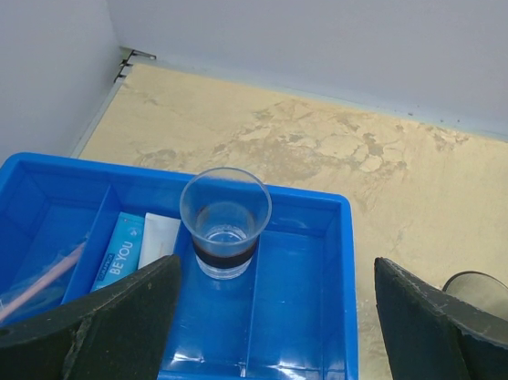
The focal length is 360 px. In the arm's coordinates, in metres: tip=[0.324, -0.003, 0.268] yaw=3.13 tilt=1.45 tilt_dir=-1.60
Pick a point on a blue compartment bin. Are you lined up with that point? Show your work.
Blue compartment bin: at (270, 332)
Where the gripper would land, going straight down: (247, 373)
Offset right in the image ~ 0.022 m
Offset up in the image ~ 0.041 m
Image right, in the arm's axes = (cos(yaw), sin(yaw)) = (cos(3.13), sin(3.13)) = (-1.000, 0.012)
Image up, in the arm's axes = (-sin(yaw), cos(yaw)) = (-0.012, -1.000)
Move = offset right * image right + offset up * image up = 0.022 * (-1.000, 0.012) + 0.041 * (-0.012, -1.000) = (-0.022, -0.041) m
New position = tip + move = (0.324, -0.003) + (-0.022, -0.041) = (0.302, -0.044) m
Distance to move = sqrt((-0.022)**2 + (-0.041)**2) = 0.047 m
Lined up (within 0.02 m)? 0.047 >= 0.02, so no
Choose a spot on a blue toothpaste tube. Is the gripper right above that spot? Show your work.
Blue toothpaste tube: at (122, 254)
Where the gripper would land, going straight down: (247, 373)
Offset right in the image ~ -0.139 m
Offset up in the image ~ 0.106 m
Image right, in the arm's axes = (cos(yaw), sin(yaw)) = (cos(3.13), sin(3.13)) = (-1.000, 0.012)
Image up, in the arm's axes = (-sin(yaw), cos(yaw)) = (-0.012, -1.000)
Move = offset right * image right + offset up * image up = -0.139 * (-1.000, 0.012) + 0.106 * (-0.012, -1.000) = (0.138, -0.108) m
New position = tip + move = (0.324, -0.003) + (0.138, -0.108) = (0.462, -0.111) m
Distance to move = sqrt(0.138**2 + (-0.108)**2) = 0.175 m
Lined up (within 0.02 m)? 0.175 >= 0.02, so no
